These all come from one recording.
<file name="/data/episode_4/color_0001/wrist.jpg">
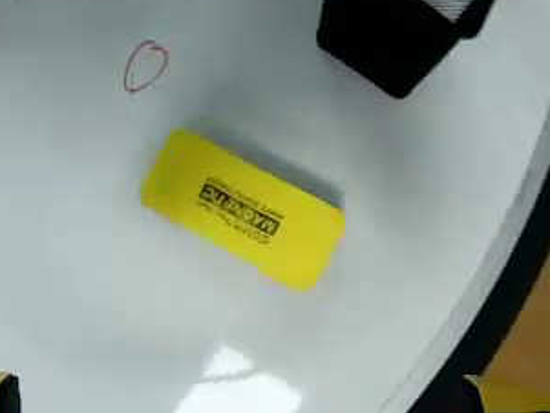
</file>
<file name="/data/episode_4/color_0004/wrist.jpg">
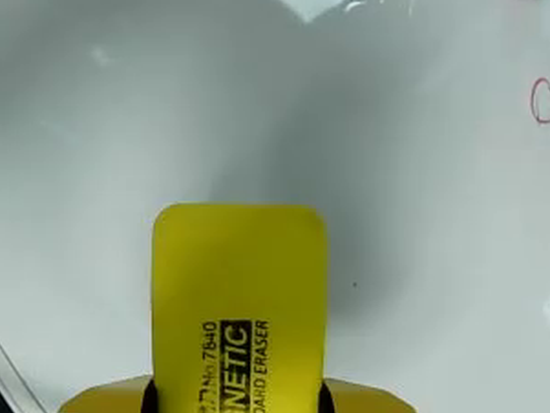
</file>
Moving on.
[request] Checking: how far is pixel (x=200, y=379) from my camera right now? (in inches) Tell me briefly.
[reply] Measured from the camera, pixel (x=200, y=379) is 3.5 inches away.
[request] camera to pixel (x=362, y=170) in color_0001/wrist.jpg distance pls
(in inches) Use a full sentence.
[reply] Looking through the camera, pixel (x=362, y=170) in color_0001/wrist.jpg is about 9.2 inches away.
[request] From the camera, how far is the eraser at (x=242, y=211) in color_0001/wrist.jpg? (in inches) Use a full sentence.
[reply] The camera sees the eraser at (x=242, y=211) in color_0001/wrist.jpg at a depth of 7.9 inches.
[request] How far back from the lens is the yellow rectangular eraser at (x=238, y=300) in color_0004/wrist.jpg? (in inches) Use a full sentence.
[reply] The camera depth at the yellow rectangular eraser at (x=238, y=300) in color_0004/wrist.jpg is 3.7 inches.
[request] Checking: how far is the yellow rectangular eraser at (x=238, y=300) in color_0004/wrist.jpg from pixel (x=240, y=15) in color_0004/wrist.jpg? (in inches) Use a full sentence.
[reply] distance from the yellow rectangular eraser at (x=238, y=300) in color_0004/wrist.jpg to pixel (x=240, y=15) in color_0004/wrist.jpg is roughly 6.5 inches
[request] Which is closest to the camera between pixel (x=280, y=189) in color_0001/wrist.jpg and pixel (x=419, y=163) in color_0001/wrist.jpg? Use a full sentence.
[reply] Of pixel (x=419, y=163) in color_0001/wrist.jpg and pixel (x=280, y=189) in color_0001/wrist.jpg, the one nearer the lens is pixel (x=280, y=189) in color_0001/wrist.jpg.
